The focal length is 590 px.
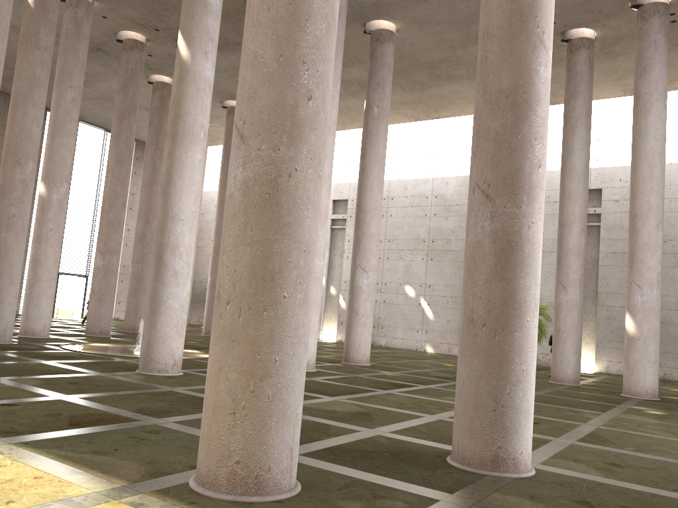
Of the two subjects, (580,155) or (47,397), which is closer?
(47,397)

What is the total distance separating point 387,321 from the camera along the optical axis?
92.4 feet

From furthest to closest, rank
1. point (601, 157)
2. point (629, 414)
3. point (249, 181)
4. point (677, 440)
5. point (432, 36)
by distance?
point (601, 157)
point (432, 36)
point (629, 414)
point (677, 440)
point (249, 181)

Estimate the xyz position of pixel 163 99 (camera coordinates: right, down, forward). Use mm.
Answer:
(-7222, -6352, 24122)

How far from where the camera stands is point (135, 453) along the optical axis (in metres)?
5.35

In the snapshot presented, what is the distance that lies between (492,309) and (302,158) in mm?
2575

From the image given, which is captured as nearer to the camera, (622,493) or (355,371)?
(622,493)

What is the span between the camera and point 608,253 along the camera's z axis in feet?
76.1

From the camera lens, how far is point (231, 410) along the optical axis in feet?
14.4

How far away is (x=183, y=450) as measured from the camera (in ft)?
18.3

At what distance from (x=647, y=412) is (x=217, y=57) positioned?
18.1 m

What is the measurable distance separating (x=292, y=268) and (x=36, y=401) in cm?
475

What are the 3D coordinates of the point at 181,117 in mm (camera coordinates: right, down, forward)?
(-3088, -2674, 11483)

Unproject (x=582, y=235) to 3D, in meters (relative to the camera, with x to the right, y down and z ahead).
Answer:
(7.05, -0.55, 17.01)

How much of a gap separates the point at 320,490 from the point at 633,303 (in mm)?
12642

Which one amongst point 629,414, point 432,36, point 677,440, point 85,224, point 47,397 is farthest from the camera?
point 85,224

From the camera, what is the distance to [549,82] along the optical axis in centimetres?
630

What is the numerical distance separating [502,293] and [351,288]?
11.7 meters

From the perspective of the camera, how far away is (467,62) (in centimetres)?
2044

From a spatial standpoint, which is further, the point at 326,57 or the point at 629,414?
the point at 629,414

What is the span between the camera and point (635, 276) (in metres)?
14.9

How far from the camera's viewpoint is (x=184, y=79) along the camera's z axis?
11563 millimetres

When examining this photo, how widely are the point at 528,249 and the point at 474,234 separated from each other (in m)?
0.56
